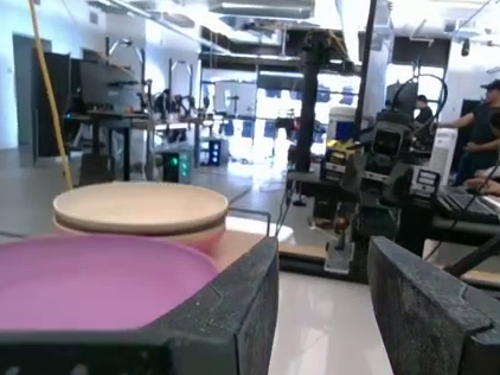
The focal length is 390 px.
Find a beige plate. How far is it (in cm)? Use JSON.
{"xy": [140, 205], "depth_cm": 49.3}
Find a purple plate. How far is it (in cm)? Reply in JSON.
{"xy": [52, 284], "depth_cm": 30.7}
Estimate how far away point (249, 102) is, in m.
4.95
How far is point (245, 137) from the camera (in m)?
5.06
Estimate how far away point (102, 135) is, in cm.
407.6
